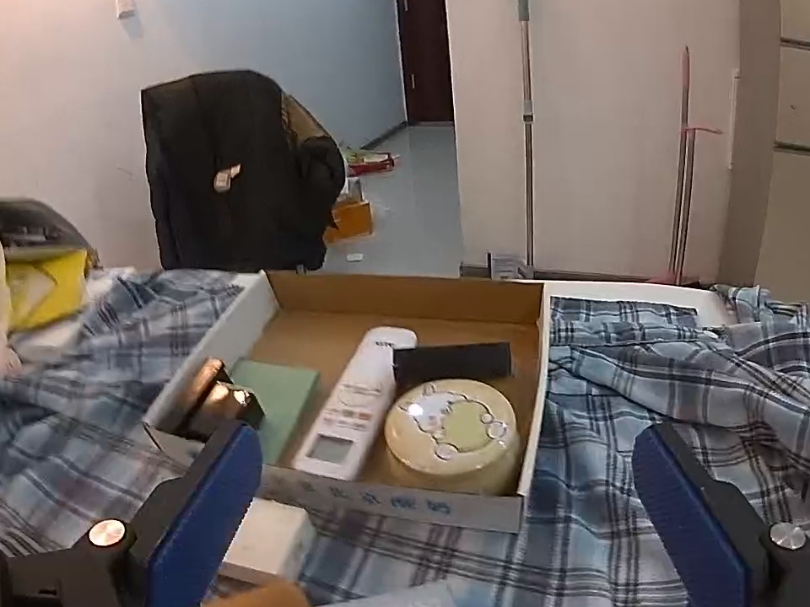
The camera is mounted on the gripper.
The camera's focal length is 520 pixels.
> Between the cloth near <656, 397> and the image centre, which has the smaller pixel x-coordinate, the centre or the object? Return JSON.
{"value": "the centre"}
> Moving the white block near <268, 540> which way, left or right, would make it more off-centre in the picture? Return JSON.
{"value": "left"}
